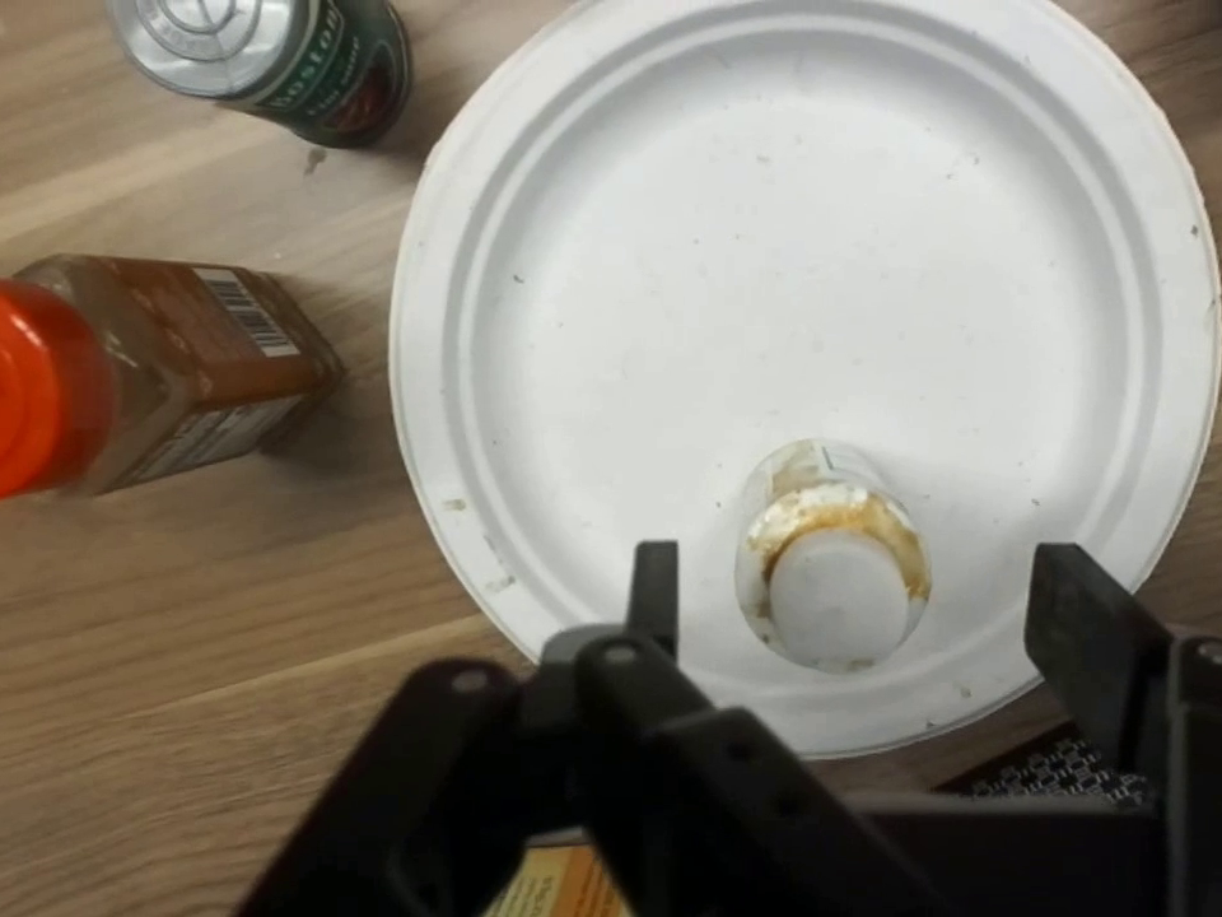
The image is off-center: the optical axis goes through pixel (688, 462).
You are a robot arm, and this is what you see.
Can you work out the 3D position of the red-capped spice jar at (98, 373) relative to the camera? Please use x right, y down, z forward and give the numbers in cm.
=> [-11.7, -1.8, 18.6]
